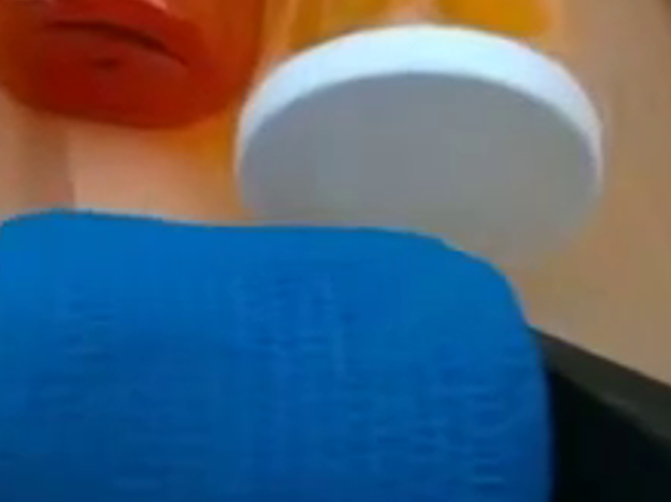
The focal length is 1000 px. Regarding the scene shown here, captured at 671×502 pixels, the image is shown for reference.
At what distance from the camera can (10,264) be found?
0.09 m

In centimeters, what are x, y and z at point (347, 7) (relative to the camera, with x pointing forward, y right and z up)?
(12.6, 0.1, 3.0)

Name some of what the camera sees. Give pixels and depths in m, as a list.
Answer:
- small blue roll (240, 451): 0.081 m
- white cap (421, 142): 0.124 m

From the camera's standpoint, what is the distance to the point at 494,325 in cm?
9.5

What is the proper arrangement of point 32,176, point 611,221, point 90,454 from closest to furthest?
point 90,454, point 32,176, point 611,221

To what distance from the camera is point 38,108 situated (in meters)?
0.14

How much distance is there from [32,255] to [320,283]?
26 mm

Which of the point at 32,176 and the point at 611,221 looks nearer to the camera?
the point at 32,176

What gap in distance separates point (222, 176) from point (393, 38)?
0.04m

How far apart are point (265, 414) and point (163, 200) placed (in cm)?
7.0

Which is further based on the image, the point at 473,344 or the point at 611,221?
the point at 611,221

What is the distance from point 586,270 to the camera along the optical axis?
0.532 ft

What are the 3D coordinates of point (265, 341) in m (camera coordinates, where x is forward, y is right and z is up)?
(0.085, -0.006, -0.008)

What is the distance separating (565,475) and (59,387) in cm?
4.6

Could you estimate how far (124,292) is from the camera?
0.278 ft

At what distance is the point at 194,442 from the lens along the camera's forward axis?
0.263 ft

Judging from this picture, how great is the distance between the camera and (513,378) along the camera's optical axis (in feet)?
0.30

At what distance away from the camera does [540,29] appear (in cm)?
12.8
